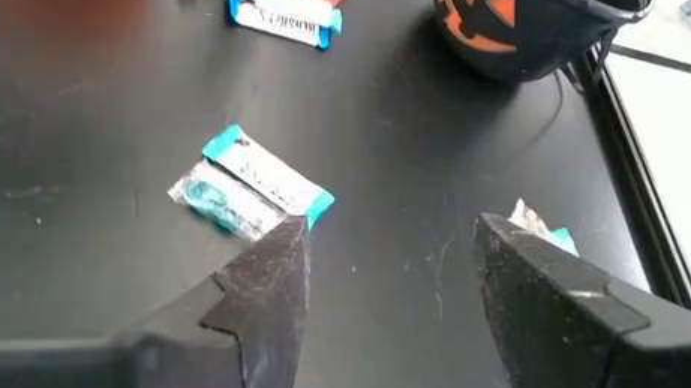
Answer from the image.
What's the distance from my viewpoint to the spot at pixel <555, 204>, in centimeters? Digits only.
45.9

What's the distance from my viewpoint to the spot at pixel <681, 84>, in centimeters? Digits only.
240.6

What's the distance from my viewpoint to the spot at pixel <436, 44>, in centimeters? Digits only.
48.8

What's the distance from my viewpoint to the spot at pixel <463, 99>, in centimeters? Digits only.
47.0

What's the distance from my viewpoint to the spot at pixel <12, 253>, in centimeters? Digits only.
27.0

